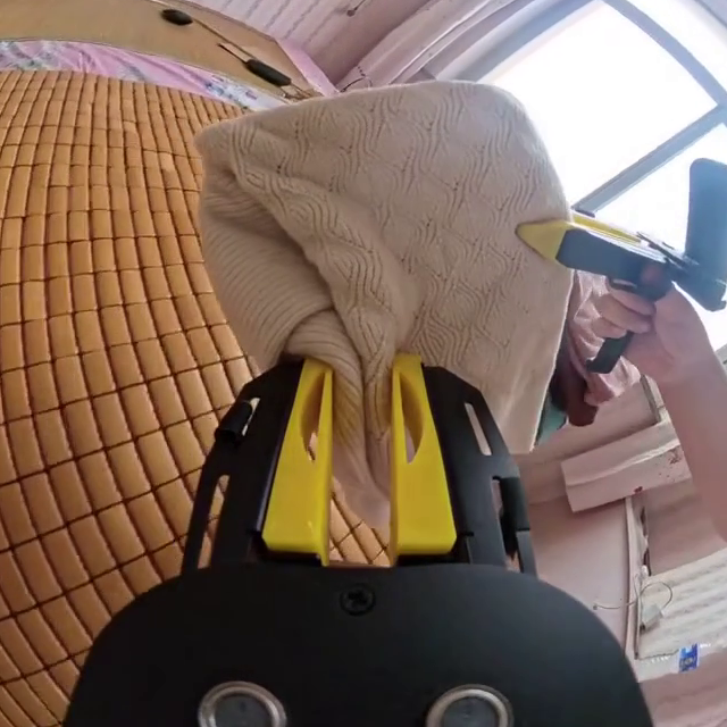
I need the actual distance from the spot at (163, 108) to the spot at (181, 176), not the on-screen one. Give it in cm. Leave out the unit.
21.4
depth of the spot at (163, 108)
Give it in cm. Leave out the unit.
39.6
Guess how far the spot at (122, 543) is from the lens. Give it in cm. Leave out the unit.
17.9
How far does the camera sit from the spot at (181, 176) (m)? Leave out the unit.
0.375
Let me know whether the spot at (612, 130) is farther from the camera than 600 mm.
yep
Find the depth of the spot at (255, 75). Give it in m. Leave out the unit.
0.717
